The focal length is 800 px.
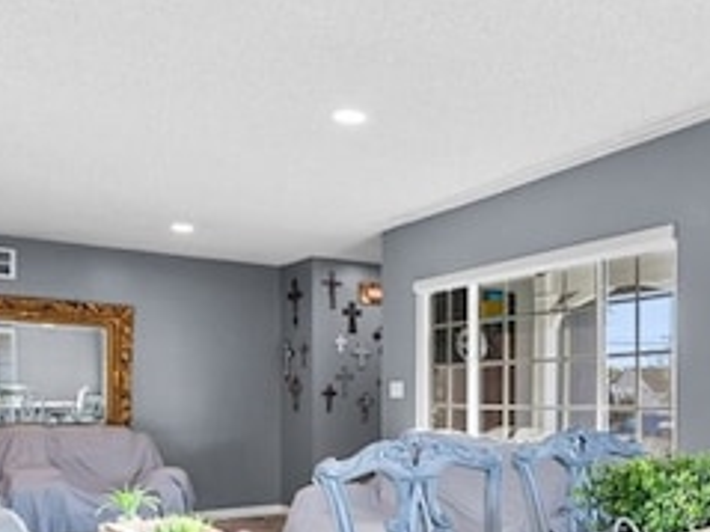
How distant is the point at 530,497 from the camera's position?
2.38 meters

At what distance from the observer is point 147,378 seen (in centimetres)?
780

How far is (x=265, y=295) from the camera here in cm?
845

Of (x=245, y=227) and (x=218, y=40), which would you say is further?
(x=245, y=227)

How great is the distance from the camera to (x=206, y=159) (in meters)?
4.87

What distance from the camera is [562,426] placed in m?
4.61

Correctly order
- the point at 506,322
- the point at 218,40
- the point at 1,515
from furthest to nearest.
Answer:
the point at 506,322 → the point at 218,40 → the point at 1,515

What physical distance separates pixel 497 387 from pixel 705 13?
2.99 metres

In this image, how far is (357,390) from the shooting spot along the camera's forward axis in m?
7.87

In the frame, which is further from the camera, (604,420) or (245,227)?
(245,227)

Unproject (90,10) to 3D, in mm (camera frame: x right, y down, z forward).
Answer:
(-842, -832, 3137)

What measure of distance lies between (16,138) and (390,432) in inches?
125

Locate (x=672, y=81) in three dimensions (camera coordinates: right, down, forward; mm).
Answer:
(1374, -786, 3359)

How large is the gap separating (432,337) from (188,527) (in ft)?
8.96

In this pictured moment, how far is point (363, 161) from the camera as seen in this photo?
4753 mm

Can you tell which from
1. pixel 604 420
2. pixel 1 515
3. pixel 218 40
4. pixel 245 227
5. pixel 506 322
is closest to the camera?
pixel 1 515

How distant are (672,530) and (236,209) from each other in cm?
487

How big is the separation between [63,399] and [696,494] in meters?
6.70

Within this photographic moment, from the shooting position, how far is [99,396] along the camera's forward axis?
759 cm

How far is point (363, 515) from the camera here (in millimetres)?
4377

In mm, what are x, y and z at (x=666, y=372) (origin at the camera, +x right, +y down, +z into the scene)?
(1640, 554, 3920)

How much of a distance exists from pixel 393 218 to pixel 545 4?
3391mm

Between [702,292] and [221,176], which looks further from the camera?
[221,176]
